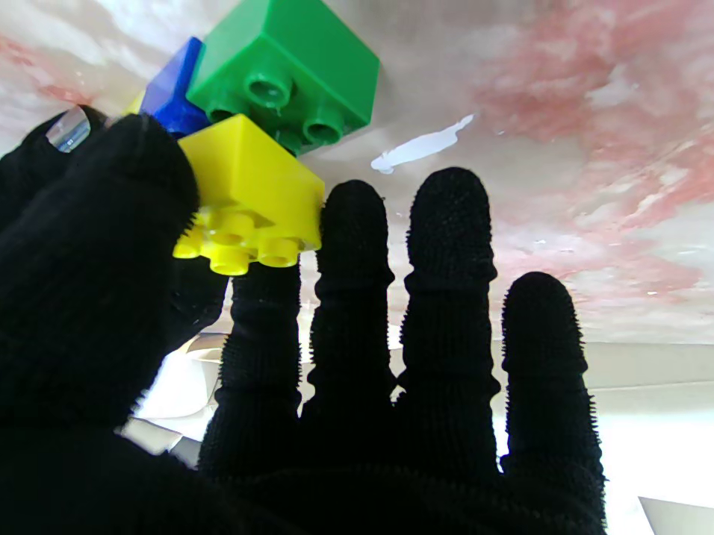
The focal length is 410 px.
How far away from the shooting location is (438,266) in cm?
10.6

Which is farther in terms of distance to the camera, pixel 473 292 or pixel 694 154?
pixel 694 154

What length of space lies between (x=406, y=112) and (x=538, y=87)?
0.117ft

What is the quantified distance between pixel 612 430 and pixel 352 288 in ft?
1.153

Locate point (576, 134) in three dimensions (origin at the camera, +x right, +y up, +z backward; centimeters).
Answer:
(6.7, 4.0, -12.9)

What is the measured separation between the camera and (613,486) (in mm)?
348

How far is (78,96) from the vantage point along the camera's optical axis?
12.9 cm

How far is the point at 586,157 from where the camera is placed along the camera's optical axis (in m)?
0.140

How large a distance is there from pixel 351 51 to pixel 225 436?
0.349 feet

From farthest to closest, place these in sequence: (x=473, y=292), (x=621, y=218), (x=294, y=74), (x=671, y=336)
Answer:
(x=671, y=336)
(x=621, y=218)
(x=473, y=292)
(x=294, y=74)

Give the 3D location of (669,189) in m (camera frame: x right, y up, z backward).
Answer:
(0.111, 0.028, -0.153)

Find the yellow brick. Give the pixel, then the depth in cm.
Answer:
(246, 190), 9.2 cm

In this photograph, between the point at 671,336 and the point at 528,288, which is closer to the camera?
the point at 528,288

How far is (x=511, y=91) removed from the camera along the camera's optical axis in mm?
114

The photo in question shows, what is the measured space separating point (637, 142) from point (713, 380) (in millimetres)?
312

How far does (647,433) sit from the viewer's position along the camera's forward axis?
0.345 m

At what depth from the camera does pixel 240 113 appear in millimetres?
97

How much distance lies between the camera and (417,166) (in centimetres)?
15.5
